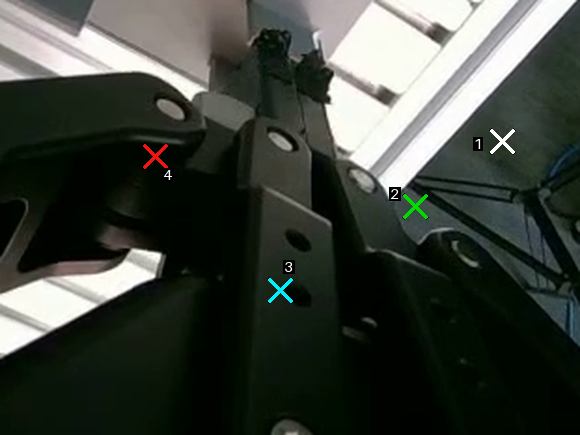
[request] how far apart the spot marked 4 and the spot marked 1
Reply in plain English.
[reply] They're about 140.0 cm apart.
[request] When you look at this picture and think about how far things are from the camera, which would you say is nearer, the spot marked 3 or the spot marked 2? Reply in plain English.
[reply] The nearer one is the spot marked 3.
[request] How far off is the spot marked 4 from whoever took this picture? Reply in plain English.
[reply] The depth is 10.7 cm.
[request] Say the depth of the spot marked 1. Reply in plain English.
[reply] I'd estimate 143.5 cm.
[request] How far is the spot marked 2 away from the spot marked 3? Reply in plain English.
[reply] roughly 145.7 cm
